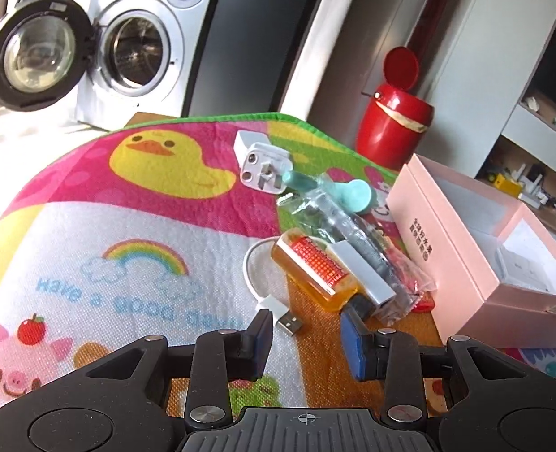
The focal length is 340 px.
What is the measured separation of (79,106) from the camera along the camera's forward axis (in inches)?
50.52

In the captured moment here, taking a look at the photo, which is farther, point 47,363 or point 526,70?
point 526,70

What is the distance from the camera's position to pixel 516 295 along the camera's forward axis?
0.622 feet

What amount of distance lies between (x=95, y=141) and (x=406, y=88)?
1.281 metres

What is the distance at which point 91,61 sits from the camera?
3.809 ft

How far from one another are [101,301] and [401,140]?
1.182 metres

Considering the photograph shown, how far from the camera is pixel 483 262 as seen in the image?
0.198m

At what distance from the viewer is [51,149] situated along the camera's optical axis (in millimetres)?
1146

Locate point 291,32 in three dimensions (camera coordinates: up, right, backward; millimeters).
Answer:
(661, 36, -1010)

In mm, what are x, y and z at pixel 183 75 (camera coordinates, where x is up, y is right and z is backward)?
(573, -371, -1158)

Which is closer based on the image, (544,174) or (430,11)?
(430,11)

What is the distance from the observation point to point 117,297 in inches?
6.61

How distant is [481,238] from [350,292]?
278 millimetres

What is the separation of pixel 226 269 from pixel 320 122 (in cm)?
128.7

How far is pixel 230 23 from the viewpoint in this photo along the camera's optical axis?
1025 millimetres

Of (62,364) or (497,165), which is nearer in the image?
(62,364)

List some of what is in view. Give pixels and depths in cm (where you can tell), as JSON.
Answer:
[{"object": "mat", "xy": [80, 226], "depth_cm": 19.7}, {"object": "white plug", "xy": [259, 159], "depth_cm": 28.9}, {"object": "white adapter", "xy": [365, 274], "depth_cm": 22.5}, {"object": "clear plastic bag", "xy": [349, 226]}, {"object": "orange bottle", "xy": [317, 269], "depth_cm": 20.8}, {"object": "teal fan", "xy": [349, 192], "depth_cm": 28.7}]

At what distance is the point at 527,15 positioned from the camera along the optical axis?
1020mm
